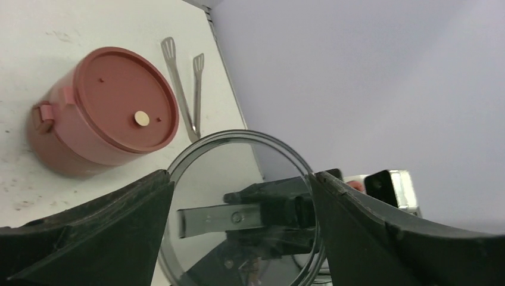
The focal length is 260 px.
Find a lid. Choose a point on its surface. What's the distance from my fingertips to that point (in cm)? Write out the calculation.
Where the fingertips would meet: pixel (242, 175), depth ≈ 14.9 cm
Lid: pixel (127, 102), depth ≈ 33.5 cm
Ahead = object depth - fingertip depth = 33.5 - 14.9 = 18.6 cm
Right of the fingertips ≈ -15.7 cm
Down from the fingertips ≈ -7.4 cm
Straight-line distance = √(ahead² + right² + down²) = √(18.6² + (-15.7)² + (-7.4)²) = 25.4 cm
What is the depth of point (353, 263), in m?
0.092
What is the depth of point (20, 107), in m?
0.372
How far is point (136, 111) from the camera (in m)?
0.342
